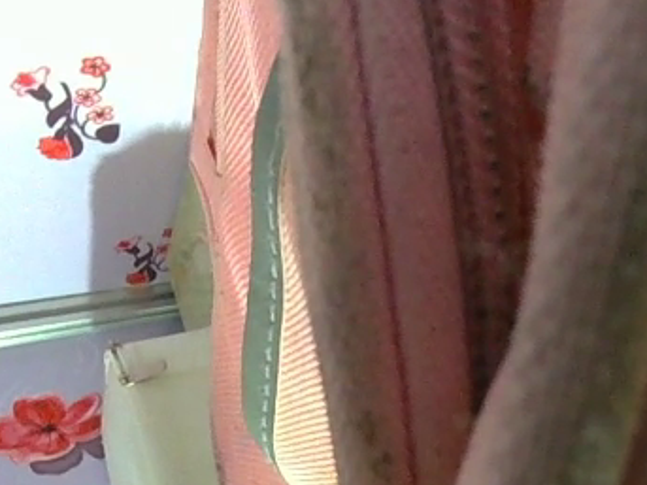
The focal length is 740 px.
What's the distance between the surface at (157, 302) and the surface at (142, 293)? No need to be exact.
2 centimetres
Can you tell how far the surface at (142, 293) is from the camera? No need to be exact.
85 centimetres
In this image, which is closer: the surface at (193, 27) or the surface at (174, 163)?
the surface at (193, 27)
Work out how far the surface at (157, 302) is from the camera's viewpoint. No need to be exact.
86 centimetres
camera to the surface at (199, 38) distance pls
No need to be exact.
56 centimetres
